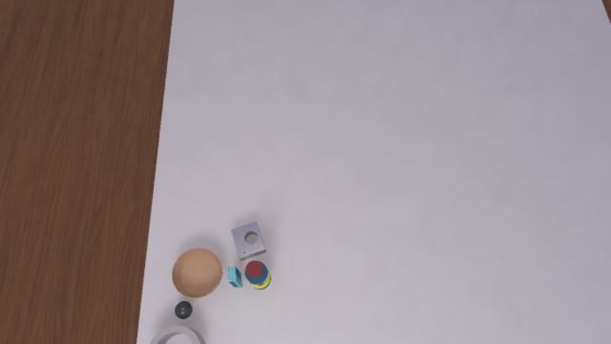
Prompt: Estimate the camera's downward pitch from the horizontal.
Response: 67 deg.

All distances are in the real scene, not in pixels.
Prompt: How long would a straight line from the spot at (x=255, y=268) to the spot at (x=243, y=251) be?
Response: 11.1 cm.

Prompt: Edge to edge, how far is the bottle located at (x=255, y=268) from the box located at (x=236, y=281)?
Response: 1.7 cm.

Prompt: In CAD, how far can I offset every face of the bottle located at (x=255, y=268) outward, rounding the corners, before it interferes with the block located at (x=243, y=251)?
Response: 2.8 cm.

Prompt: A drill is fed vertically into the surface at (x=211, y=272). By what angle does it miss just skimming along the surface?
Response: 90 deg.

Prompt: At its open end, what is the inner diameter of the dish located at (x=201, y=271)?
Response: 9.8 cm.

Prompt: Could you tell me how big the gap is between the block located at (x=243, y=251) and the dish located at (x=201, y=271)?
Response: 3.8 cm.

